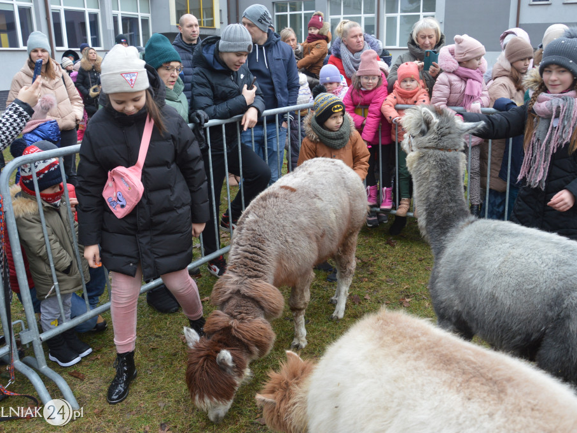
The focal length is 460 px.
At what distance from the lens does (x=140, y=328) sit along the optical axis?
443 cm

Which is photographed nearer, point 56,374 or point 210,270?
point 56,374

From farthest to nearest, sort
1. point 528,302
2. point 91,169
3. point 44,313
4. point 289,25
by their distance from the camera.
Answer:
point 289,25 → point 44,313 → point 91,169 → point 528,302

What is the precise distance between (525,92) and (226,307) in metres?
4.33

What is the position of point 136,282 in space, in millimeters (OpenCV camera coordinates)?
(-1124, 487, 3461)

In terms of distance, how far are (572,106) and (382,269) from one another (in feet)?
9.46

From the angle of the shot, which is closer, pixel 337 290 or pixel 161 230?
pixel 161 230

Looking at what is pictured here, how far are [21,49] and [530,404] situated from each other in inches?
910

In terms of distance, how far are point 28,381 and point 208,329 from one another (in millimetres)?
1776

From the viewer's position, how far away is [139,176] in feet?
10.5

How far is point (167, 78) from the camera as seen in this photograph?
431cm

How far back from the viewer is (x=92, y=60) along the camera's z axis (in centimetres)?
1039

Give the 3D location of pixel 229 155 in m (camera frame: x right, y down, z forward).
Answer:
(-0.63, -0.66, 4.98)

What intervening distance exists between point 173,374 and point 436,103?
424cm

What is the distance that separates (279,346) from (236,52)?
9.24ft

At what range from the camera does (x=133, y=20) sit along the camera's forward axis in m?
25.8

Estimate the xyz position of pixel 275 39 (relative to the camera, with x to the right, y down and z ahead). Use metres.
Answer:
(-0.17, -2.23, 5.86)

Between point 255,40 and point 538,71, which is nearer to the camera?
point 538,71

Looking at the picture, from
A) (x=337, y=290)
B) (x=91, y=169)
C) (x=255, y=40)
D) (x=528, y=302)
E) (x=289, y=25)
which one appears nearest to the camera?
(x=528, y=302)

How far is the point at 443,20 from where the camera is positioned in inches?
850

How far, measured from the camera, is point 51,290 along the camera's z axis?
3692 millimetres

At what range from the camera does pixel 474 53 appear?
552 cm

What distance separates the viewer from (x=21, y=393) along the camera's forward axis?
3546 mm
